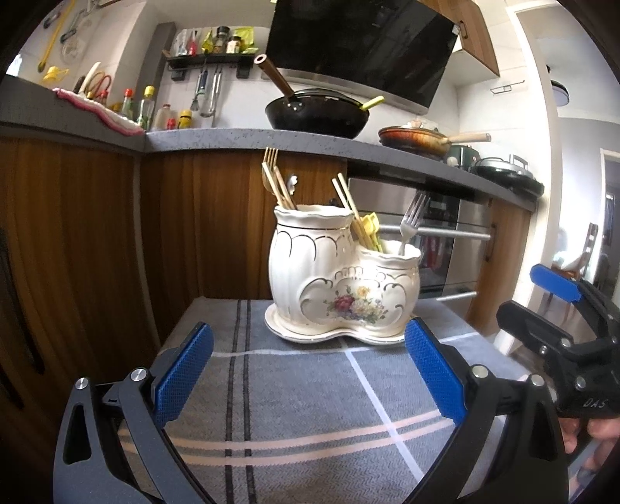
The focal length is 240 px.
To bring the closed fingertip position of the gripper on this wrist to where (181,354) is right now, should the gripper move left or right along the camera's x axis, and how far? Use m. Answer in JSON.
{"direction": "left", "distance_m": 0.050}

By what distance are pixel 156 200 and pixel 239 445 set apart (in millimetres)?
479

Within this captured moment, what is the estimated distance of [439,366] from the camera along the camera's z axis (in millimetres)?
74

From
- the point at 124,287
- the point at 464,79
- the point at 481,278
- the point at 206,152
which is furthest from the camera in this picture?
the point at 464,79

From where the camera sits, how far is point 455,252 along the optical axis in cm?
67.5

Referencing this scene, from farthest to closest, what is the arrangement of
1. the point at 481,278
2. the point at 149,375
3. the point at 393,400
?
the point at 481,278 > the point at 393,400 > the point at 149,375

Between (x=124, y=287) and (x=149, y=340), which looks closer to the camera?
(x=124, y=287)

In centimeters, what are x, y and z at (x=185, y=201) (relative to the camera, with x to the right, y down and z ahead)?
(-26.1, -11.4, 44.4)

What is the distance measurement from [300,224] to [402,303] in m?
0.132

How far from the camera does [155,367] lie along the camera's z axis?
68 millimetres

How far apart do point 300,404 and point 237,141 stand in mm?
443

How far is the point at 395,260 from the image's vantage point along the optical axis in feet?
0.737

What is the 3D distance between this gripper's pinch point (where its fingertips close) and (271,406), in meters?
0.109

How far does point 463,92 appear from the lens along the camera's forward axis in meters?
1.046

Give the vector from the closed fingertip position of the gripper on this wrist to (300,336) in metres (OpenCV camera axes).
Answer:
(-0.010, 0.052, 0.117)

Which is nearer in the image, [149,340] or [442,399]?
[442,399]

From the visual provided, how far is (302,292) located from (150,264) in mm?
422

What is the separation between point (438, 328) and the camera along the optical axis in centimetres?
30.5

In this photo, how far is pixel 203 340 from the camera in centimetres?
9.7

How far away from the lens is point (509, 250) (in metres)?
0.788

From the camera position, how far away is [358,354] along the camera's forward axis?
0.835 feet

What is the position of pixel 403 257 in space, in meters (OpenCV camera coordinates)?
(0.092, 0.002, 0.226)

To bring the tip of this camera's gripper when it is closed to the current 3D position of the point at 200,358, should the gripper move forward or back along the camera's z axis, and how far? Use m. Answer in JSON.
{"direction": "back", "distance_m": 0.039}

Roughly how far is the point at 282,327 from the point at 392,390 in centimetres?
13.9

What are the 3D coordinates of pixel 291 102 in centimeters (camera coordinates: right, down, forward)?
(-5.6, -44.5, 59.0)

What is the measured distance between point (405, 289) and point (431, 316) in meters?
0.158

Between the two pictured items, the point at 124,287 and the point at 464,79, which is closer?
the point at 124,287
